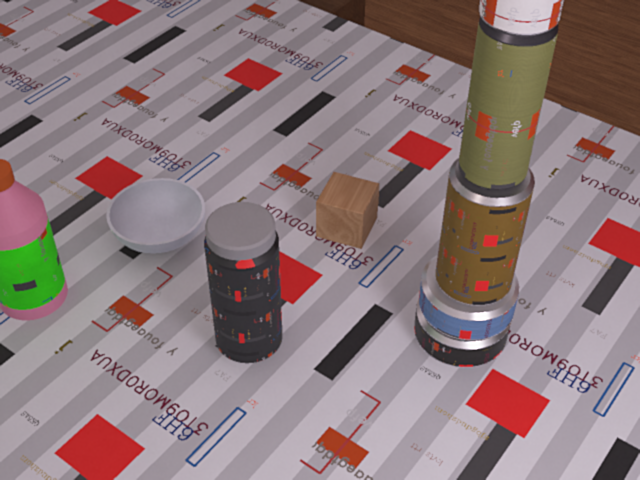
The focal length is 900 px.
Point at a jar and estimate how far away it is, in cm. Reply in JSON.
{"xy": [244, 281], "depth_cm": 72.4}
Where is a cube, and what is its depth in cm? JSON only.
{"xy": [347, 209], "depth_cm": 87.9}
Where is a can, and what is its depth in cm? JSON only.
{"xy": [481, 238], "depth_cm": 70.3}
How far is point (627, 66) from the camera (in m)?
2.250
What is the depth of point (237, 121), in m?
1.057
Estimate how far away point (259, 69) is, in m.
1.133
